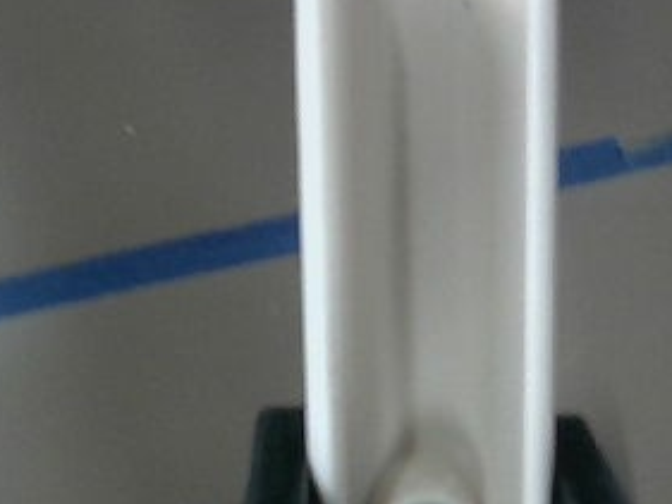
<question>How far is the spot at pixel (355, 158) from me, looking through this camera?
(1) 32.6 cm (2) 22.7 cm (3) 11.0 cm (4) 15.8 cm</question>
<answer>4</answer>
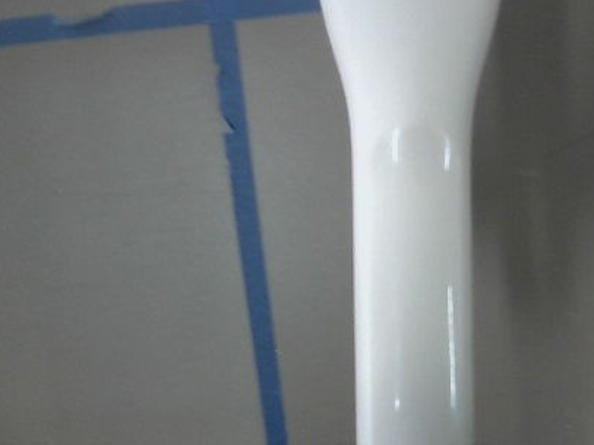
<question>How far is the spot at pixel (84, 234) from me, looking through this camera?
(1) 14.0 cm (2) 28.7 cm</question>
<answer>2</answer>
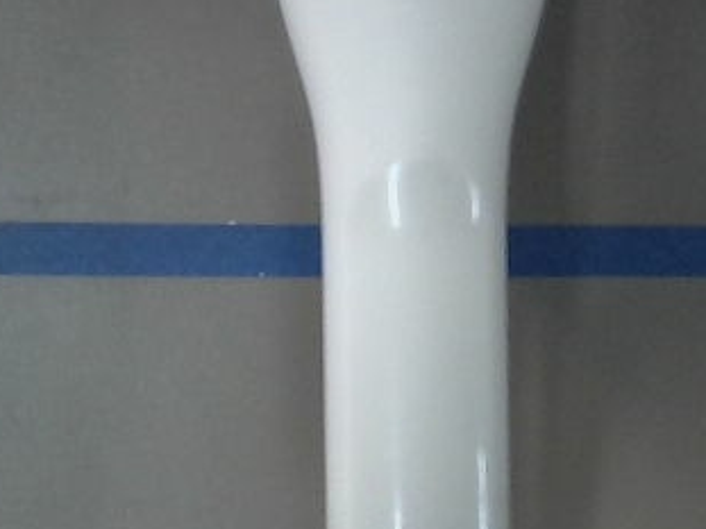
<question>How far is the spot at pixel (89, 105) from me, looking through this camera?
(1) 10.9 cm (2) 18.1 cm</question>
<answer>2</answer>
